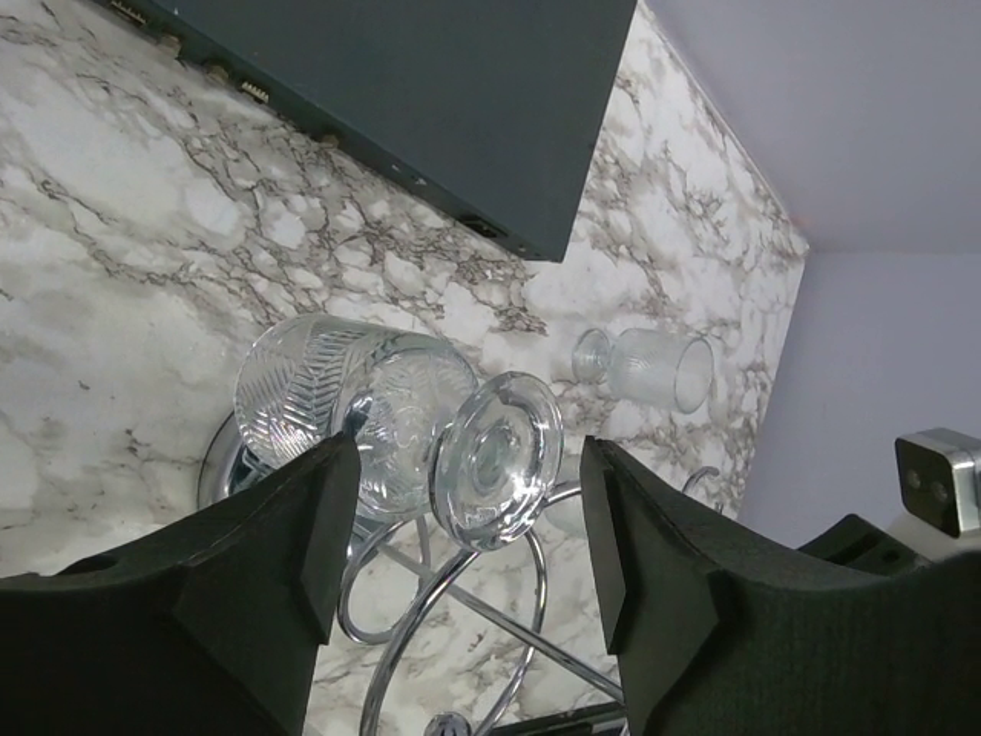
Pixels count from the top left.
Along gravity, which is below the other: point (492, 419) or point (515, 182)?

point (515, 182)

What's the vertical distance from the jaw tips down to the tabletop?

25.4 centimeters

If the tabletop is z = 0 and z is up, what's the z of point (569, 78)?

4.3 centimeters

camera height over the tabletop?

36.1 centimeters

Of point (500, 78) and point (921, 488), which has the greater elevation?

point (921, 488)

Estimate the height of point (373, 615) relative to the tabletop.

0.0 centimeters

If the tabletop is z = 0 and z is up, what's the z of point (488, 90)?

4.4 centimeters

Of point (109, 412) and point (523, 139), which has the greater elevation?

point (523, 139)

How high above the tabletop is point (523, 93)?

4.4 centimeters

